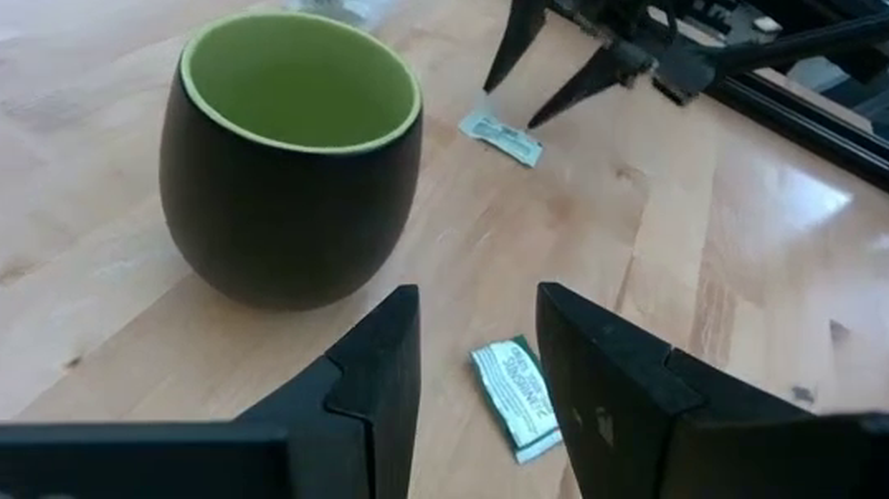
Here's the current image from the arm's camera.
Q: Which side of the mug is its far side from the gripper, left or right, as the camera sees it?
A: left
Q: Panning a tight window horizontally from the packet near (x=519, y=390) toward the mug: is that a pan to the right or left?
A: left
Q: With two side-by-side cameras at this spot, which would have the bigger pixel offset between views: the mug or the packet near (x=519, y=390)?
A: the mug
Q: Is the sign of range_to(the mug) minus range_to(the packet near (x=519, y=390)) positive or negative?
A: negative
